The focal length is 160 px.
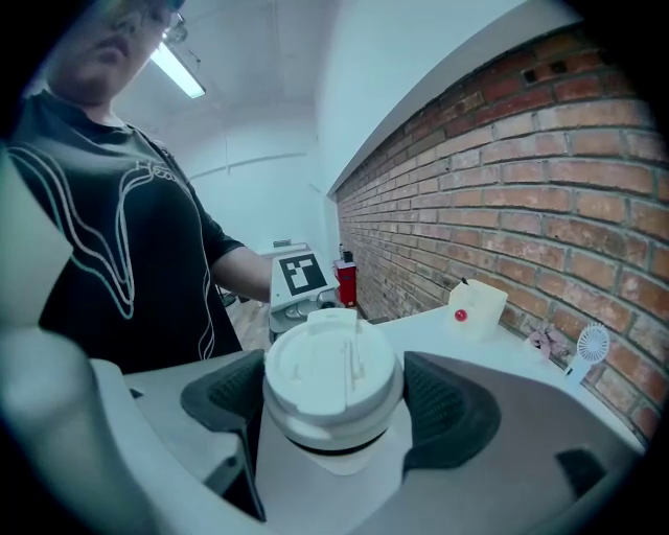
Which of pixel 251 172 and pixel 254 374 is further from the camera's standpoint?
pixel 251 172

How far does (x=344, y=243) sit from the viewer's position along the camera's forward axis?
6.738 ft

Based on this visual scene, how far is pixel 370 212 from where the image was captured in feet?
3.633

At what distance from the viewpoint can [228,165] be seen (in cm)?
176.2

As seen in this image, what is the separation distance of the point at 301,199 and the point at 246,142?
121.4cm

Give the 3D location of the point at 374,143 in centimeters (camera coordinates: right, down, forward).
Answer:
(21.0, -66.9, 67.2)

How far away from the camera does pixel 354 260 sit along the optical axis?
5.483 feet

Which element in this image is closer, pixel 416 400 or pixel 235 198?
pixel 416 400

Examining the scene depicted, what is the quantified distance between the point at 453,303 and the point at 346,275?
4.440 feet

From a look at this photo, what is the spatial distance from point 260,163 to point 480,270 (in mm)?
2591

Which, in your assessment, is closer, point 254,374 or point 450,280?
point 254,374

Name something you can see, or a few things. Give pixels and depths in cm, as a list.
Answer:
- white lid (333, 378): 6.4 cm

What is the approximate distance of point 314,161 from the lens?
1.968 metres

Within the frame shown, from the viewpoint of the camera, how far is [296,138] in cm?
182.9

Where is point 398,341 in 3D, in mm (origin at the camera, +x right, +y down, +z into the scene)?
(153, 163, 340)

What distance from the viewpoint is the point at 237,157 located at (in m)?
1.753

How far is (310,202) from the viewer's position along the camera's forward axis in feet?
6.983

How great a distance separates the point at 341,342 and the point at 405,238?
0.775 metres
